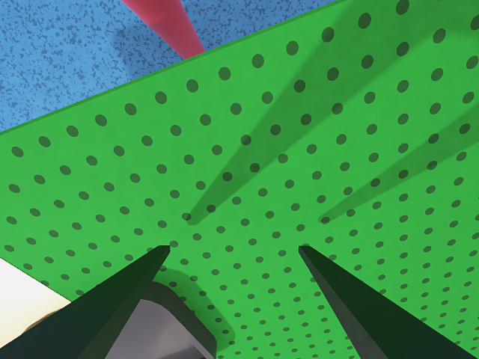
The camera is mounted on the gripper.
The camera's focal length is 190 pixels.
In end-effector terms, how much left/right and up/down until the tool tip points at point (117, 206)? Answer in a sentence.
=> The sideways and vertical offset from the gripper's axis to point (117, 206) is 3.1 inches left and 1.0 inches up.
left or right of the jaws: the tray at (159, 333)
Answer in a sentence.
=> For alignment with the tray, the direction of travel is left.
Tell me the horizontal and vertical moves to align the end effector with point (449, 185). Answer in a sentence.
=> The gripper is lined up with point (449, 185) once it moves 5.7 inches right and 1.6 inches up.
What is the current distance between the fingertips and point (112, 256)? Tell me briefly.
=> Right now, point (112, 256) is 3.6 inches from the gripper tips.
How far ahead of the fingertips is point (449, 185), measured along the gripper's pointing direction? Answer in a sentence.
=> The approach-axis offset between the TCP and point (449, 185) is 0.3 inches.
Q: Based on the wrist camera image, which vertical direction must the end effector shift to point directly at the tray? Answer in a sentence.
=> In the wrist camera image, pointing straight at the tray requires the gripper to move down.
